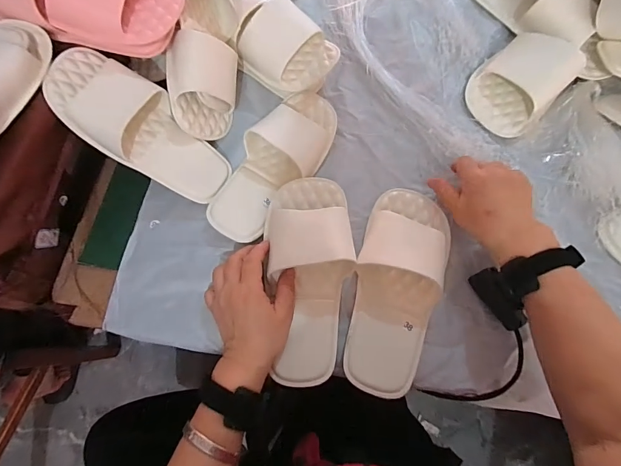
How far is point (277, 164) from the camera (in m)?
0.45
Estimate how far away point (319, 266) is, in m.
0.39
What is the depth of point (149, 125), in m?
0.40
